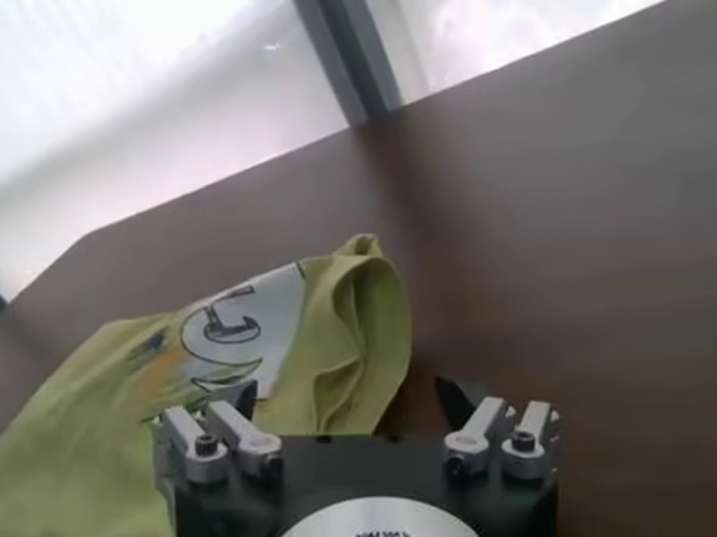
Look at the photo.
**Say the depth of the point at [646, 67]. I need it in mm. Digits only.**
392

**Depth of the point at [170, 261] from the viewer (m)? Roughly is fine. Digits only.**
0.51

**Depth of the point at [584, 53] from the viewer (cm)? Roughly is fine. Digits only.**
47

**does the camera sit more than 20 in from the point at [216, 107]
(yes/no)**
yes

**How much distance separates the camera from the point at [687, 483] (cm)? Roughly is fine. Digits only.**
15

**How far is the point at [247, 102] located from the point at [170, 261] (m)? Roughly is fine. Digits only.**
0.44

